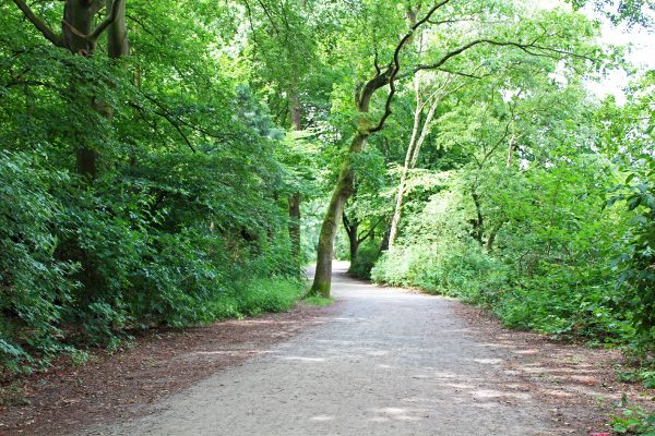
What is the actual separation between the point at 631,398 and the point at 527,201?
7.96 metres

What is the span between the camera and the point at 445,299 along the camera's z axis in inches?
870

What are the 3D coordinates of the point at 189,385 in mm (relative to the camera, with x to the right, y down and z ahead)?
(-1719, 2085, 6980)

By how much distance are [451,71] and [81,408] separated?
17.4 metres

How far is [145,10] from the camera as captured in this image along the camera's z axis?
14398 mm

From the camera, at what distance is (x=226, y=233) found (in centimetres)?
1524

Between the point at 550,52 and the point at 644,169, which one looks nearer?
the point at 644,169

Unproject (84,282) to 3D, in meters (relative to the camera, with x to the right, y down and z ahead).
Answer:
(-3.74, 1.00, 8.64)

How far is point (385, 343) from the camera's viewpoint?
33.1ft

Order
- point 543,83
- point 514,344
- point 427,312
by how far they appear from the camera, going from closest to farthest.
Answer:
1. point 514,344
2. point 427,312
3. point 543,83

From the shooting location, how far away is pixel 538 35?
1767 centimetres

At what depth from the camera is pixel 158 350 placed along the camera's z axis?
9430 mm

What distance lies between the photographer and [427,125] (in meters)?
30.0

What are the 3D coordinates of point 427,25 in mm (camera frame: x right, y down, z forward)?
(3556, -6859, 19969)

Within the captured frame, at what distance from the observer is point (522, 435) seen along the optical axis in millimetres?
4977

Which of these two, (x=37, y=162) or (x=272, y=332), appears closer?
(x=37, y=162)

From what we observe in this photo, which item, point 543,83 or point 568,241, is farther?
point 543,83

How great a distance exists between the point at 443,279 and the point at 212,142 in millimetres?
14389

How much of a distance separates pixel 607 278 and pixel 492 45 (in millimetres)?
11652

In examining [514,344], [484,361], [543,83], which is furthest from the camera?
[543,83]

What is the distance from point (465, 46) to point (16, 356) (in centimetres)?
1647

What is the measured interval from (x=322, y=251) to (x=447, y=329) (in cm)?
797

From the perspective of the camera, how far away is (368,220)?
4216 cm
